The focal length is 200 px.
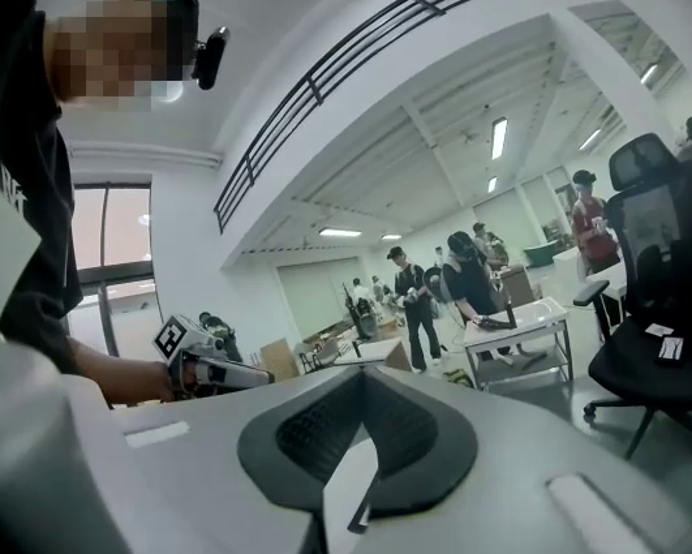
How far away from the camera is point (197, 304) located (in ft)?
9.50

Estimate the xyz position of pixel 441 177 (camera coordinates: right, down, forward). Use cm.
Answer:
(182.8, -192.4, 326.1)

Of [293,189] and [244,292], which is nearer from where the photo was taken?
[293,189]

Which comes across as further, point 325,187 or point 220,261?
point 220,261

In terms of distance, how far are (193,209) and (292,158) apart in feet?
8.87

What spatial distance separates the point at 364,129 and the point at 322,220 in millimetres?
2281

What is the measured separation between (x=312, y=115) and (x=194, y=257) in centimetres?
300.1

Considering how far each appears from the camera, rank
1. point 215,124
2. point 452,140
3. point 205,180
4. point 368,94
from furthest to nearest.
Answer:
point 205,180, point 215,124, point 452,140, point 368,94

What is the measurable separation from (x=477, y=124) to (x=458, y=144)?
1.384ft

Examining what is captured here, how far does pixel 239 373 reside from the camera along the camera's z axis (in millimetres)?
243

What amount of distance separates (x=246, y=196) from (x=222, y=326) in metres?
1.81

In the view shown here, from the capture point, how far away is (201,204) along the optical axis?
3285 millimetres

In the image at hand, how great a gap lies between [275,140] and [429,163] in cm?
230.2

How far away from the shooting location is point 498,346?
3.352 ft

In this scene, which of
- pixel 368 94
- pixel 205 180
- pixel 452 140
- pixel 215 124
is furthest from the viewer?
pixel 205 180

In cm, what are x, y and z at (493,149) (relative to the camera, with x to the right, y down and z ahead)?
(212.2, -185.9, 205.6)

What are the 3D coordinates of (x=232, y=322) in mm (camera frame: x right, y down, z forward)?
(-1998, 813, 3221)

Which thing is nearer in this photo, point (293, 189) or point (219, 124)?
point (293, 189)

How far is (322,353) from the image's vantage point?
10.771ft

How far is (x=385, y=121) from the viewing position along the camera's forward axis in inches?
64.39

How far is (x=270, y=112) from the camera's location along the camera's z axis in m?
2.19

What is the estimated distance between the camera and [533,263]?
12.667 ft

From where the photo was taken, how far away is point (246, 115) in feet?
8.55
